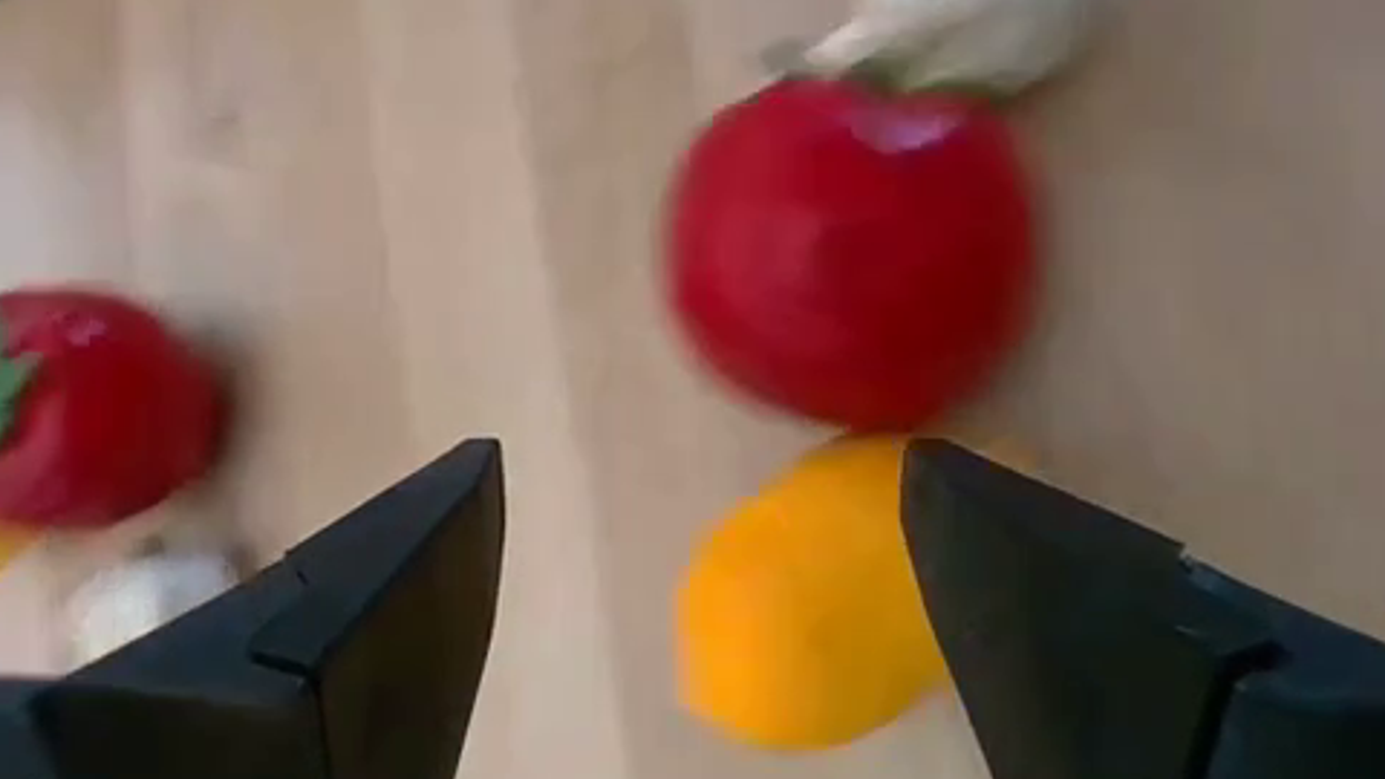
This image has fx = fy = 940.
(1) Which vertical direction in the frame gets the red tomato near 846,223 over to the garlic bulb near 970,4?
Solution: up
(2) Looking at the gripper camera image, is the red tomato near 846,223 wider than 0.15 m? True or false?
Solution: false
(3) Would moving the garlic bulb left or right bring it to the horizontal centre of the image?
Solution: left
